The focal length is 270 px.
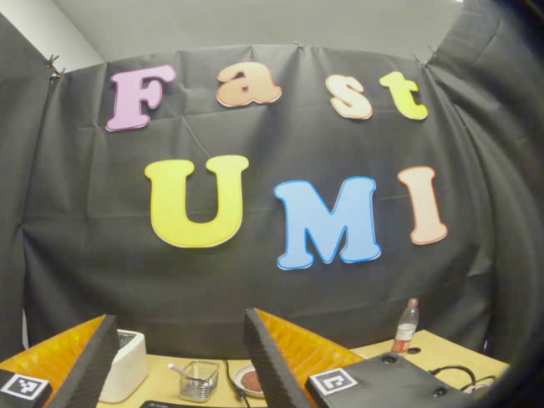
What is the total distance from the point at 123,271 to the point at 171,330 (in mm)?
286

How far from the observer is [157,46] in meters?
2.22

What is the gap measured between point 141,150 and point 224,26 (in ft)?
7.14

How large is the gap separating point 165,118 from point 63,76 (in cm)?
72.5

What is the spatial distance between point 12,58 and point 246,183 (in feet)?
3.88

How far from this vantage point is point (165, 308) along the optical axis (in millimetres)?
763

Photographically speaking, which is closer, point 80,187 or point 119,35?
point 80,187

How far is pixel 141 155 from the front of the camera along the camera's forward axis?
862mm

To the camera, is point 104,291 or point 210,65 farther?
point 210,65

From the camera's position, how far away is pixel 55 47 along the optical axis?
50.48 inches

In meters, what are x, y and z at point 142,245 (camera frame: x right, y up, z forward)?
(-0.411, -0.158, 0.780)

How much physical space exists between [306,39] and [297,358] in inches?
121.82

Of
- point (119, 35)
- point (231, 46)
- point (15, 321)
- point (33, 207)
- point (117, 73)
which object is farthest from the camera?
point (119, 35)

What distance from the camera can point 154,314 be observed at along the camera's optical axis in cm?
75.2

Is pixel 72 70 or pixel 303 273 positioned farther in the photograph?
pixel 72 70

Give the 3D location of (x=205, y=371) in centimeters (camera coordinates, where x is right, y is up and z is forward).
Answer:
(-12.8, -51.2, 57.5)

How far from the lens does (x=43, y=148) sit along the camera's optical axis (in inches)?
29.84

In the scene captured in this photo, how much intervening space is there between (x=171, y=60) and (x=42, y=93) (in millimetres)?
674

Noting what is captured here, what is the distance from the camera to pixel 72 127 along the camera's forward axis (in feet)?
2.76

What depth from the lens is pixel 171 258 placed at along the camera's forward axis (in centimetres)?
79.3

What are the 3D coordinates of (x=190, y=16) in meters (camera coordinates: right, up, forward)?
(-0.560, 2.060, 1.903)

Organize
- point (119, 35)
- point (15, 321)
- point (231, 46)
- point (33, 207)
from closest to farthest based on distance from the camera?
point (15, 321), point (33, 207), point (231, 46), point (119, 35)

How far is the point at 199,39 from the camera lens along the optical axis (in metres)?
2.25
